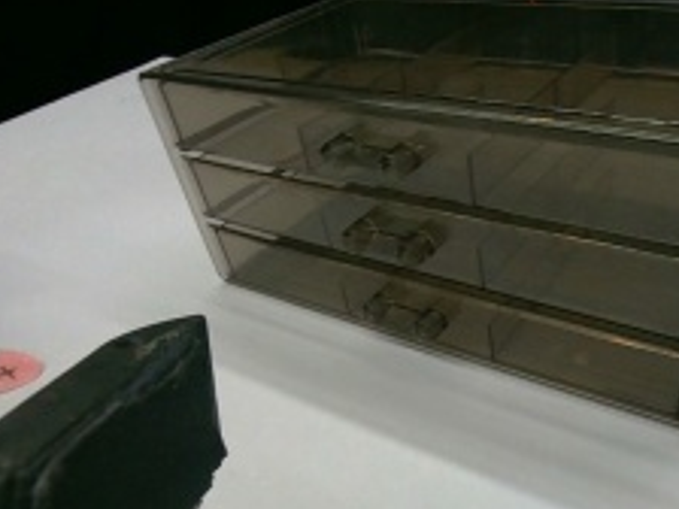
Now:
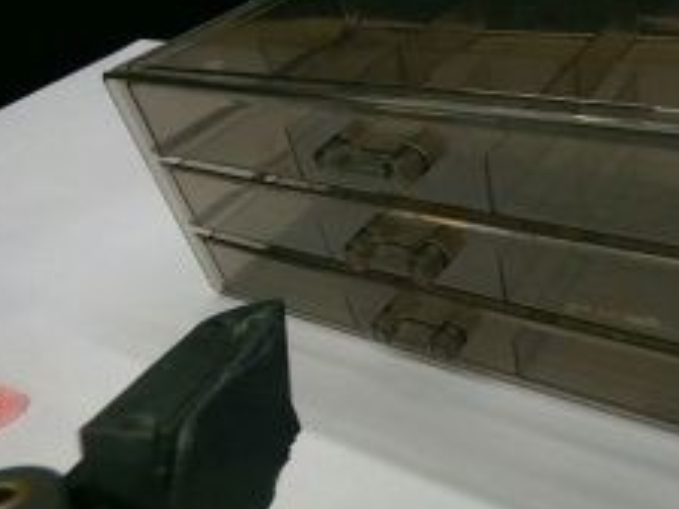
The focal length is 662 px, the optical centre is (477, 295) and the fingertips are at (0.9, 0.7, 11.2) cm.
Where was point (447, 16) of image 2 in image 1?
[446, 42]
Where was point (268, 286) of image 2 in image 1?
[270, 275]
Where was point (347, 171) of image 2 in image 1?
[348, 164]
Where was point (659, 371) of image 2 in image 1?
[615, 353]
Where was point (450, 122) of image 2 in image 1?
[442, 125]
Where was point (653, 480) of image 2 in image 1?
[606, 451]
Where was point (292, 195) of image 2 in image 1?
[302, 189]
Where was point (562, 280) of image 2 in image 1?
[534, 269]
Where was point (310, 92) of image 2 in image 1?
[322, 94]
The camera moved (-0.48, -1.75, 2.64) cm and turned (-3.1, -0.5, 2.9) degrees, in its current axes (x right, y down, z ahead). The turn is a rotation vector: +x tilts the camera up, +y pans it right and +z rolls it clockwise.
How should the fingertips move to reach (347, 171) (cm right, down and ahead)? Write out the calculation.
In image 1: (348, 164)
Lens distortion: small
Without the rotation = (348, 164) rotated by (3.1, 0.5, -2.9) degrees = (345, 133)
Shift in y = 133 - 171 = -38 px
Pixels from centre = 133 - 295 = -162 px
Depth = (focal length × move down - pixels from centre × move ahead) / shift = (662 × (-1.75) - (-162) × 2.64) / (-38) = (-1158.5 - (-427.68)) / (-38) = -730.82 / (-38) = 19.2 cm
Right of the camera = (x - centre x) × depth / focal length = (347 - 477) × 19.2 / 662 = -3.8 cm
Down from the camera = (y - centre y) × depth / focal length = (171 - 295) × 19.2 / 662 = -3.6 cm
From the fingertips = (right, down, depth) - fingertips = (-3.8, -3.6, 19.2) - (0.9, 0.7, 11.2) = (-4.7, -4.3, 8.0) cm
Is that point where the fingertips would close? no
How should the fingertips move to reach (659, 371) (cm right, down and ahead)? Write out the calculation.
In image 1: (615, 353)
Lens distortion: small
Without the rotation = (615, 353) rotated by (3.1, 0.5, -2.9) degrees = (622, 310)
Shift in y = 310 - 371 = -61 px
Pixels from centre = 310 - 295 = 15 px
Depth = (focal length × move down - pixels from centre × move ahead) / shift = (662 × (-1.75) - 15 × 2.64) / (-61) = (-1158.5 - 39.6) / (-61) = -1198.1 / (-61) = 19.6 cm
Right of the camera = (x - centre x) × depth / focal length = (659 - 477) × 19.6 / 662 = 5.4 cm
Down from the camera = (y - centre y) × depth / focal length = (371 - 295) × 19.6 / 662 = 2.3 cm
From the fingertips = (right, down, depth) - fingertips = (5.4, 2.3, 19.6) - (0.9, 0.7, 11.2) = (4.5, 1.6, 8.4) cm
Is that point where the fingertips would close? no
